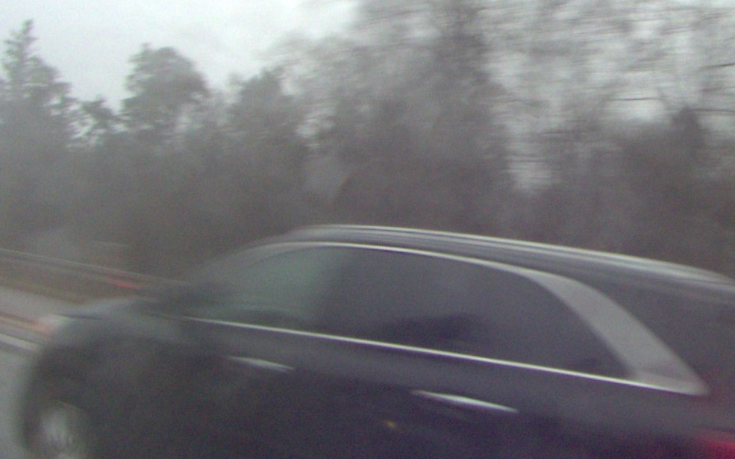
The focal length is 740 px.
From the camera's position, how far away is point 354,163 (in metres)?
22.0

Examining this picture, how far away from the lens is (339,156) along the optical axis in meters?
23.7

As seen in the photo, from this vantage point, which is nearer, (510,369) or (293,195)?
(510,369)

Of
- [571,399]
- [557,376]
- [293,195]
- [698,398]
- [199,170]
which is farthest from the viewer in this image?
[199,170]

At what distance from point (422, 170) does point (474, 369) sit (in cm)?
2207

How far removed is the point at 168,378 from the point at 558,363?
1941 mm

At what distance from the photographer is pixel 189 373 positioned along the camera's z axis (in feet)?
12.3

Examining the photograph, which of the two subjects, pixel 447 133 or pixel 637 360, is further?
pixel 447 133

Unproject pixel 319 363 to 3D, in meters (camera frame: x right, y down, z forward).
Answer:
(-0.18, 0.50, 2.87)

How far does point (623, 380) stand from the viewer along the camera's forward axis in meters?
3.26

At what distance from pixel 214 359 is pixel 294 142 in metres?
17.9

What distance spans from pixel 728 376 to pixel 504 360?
84 centimetres

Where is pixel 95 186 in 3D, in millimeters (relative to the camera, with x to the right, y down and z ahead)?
(-8972, -1344, 27105)

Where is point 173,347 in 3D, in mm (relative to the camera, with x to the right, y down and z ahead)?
(-908, 550, 3718)

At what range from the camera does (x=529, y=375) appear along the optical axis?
2856 mm

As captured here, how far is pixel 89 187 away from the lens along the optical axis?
27.2 metres

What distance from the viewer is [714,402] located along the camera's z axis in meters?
2.09

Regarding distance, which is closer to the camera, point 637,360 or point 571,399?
point 571,399

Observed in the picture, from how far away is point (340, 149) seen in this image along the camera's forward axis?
942 inches

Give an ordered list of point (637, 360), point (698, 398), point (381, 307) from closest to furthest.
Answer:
point (698, 398) < point (381, 307) < point (637, 360)

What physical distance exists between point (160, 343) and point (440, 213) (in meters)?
21.9

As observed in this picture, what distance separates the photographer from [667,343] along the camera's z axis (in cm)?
307

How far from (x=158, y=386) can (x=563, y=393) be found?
1965mm
